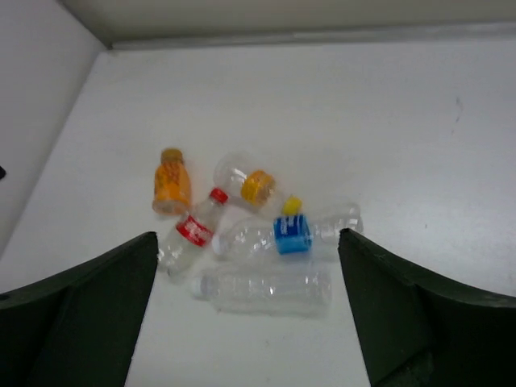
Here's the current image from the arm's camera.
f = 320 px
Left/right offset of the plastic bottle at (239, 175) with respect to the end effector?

2.6 cm left

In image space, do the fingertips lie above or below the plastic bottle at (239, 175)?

below

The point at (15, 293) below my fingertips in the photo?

yes

